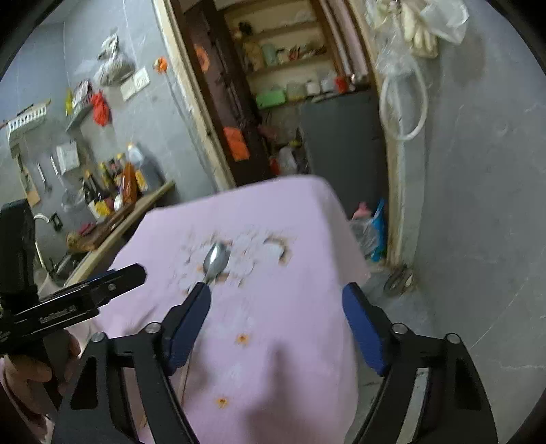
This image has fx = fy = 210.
(1) From this vantage point, how far off is point (x=312, y=70)? (Unit: centimetres) Roughly is fine. Reply in plain English.
Solution: Point (x=312, y=70) sits about 152 centimetres away.
(2) From this vantage point, how far off is point (x=270, y=129)? (Unit: centimetres) Roughly is fine. Reply in plain English.
Solution: Point (x=270, y=129) sits about 171 centimetres away.
(3) From this vantage point, how far off is point (x=103, y=195)? (Unit: centimetres) Roughly is fine. Reply in plain English.
Solution: Point (x=103, y=195) sits about 75 centimetres away.
(4) From this vantage point, how far off is point (x=312, y=239)? (Unit: centimetres) Roughly is fine. Reply in plain English.
Solution: Point (x=312, y=239) sits about 27 centimetres away.
